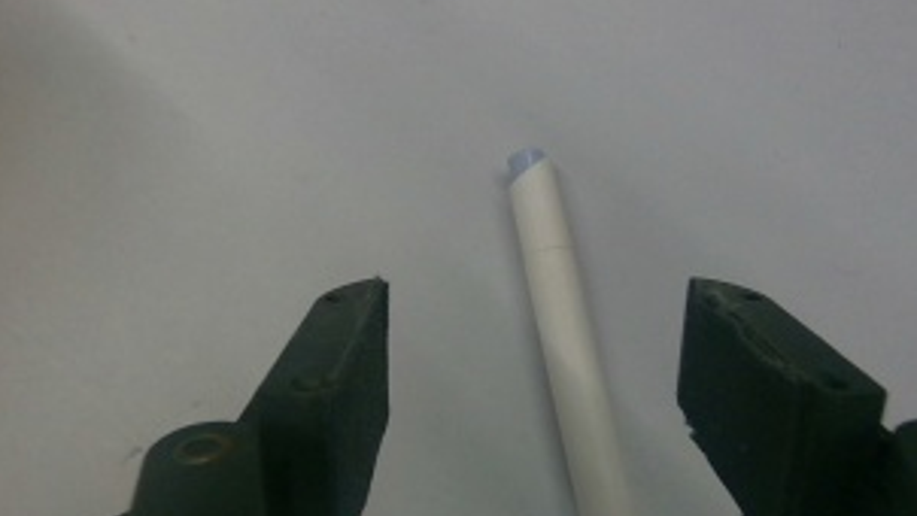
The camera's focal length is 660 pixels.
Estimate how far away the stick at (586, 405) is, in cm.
15.3
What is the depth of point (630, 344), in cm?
17.0
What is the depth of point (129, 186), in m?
0.178
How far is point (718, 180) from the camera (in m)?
0.181
